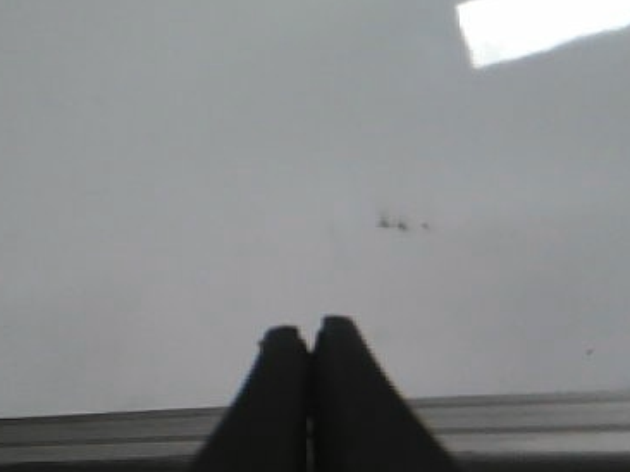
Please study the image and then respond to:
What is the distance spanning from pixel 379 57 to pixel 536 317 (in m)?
0.11

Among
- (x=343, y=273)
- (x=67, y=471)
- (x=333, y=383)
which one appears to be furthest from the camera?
(x=67, y=471)

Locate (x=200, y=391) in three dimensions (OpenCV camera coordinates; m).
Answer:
(-0.043, 0.058, 0.322)

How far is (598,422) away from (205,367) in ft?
0.46

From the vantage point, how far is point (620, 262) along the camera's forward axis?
0.27m

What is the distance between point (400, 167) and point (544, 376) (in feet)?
0.28

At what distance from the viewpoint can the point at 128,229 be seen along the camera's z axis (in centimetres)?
35.0

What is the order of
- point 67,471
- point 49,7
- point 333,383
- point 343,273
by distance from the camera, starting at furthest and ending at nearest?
point 49,7
point 67,471
point 343,273
point 333,383

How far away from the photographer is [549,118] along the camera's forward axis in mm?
288

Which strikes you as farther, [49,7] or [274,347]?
[49,7]

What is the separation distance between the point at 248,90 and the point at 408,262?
99 mm

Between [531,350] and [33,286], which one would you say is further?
[33,286]

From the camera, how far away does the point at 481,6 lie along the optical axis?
30.5cm

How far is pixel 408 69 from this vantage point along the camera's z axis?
31.2 centimetres

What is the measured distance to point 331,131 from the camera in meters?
0.32

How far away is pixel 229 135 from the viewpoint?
13.31 inches

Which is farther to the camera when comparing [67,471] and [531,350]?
[67,471]

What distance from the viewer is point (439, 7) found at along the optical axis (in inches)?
12.27

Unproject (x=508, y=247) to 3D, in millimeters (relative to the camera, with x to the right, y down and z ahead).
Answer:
(65, 4, 286)

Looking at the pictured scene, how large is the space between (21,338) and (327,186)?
149mm

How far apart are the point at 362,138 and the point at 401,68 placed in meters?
0.03

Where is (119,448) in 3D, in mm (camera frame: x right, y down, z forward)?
(-73, 79, 327)

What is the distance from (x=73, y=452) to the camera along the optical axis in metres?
0.34
